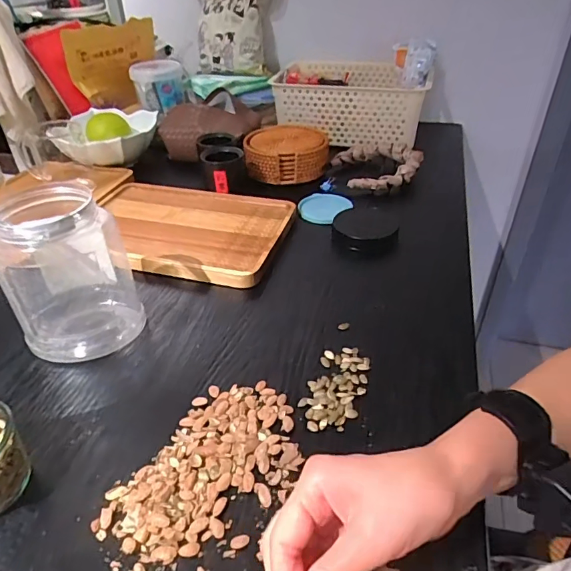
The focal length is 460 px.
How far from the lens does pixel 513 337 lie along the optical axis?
145.1cm

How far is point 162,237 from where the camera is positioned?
0.622 metres

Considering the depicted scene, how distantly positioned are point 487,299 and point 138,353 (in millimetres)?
1183

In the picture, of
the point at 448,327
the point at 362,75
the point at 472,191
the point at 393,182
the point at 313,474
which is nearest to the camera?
the point at 313,474

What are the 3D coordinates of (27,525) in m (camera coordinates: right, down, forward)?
(-0.188, 0.176, 0.334)

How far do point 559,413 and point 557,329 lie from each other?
4.355 feet

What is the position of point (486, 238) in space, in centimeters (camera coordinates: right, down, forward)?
(56.8, -13.3, 128.9)

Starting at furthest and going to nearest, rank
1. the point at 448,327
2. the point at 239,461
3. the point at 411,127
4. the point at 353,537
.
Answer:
the point at 411,127 → the point at 448,327 → the point at 239,461 → the point at 353,537

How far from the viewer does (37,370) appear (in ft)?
1.492

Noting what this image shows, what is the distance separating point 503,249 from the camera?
1.292 m

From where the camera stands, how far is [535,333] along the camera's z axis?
4.786ft

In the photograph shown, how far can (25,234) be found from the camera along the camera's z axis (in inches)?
14.82

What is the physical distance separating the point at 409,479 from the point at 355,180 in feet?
1.827

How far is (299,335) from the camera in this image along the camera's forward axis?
0.479m

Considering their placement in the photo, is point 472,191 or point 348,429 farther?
point 472,191

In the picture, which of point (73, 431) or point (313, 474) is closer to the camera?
point (313, 474)

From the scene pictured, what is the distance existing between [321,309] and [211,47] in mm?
712

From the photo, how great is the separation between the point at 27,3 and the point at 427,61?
0.833 m

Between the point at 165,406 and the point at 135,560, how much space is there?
5.16 inches

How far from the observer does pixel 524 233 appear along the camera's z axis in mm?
1268

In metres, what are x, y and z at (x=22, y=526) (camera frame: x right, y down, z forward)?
(-0.192, 0.176, 0.334)

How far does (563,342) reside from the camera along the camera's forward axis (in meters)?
1.477

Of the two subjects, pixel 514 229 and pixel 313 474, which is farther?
pixel 514 229
